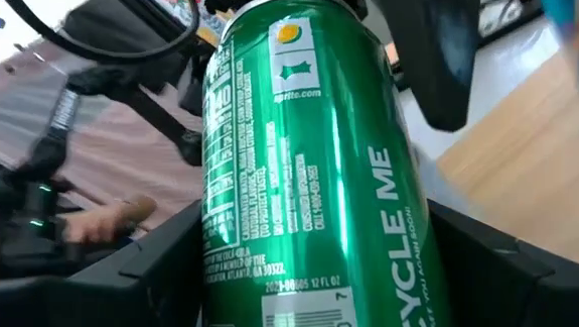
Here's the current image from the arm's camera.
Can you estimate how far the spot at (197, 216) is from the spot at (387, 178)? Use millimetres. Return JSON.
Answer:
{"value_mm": 50}
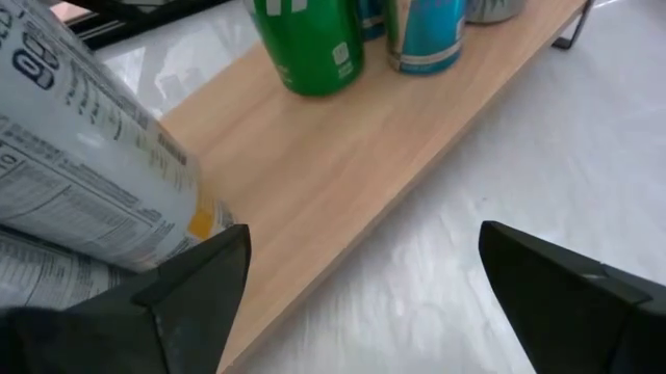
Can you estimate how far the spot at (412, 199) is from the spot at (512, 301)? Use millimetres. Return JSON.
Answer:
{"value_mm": 150}
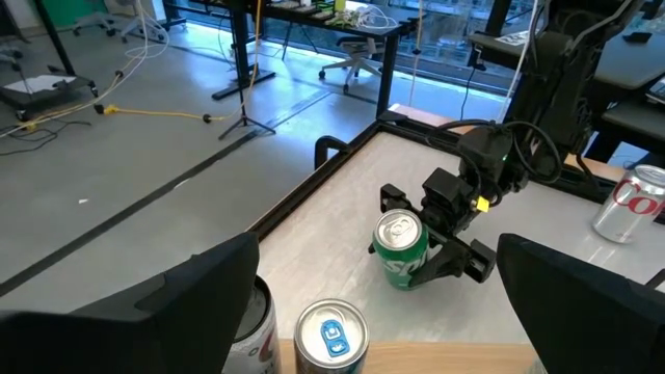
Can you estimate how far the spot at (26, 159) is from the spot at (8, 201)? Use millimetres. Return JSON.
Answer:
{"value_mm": 414}
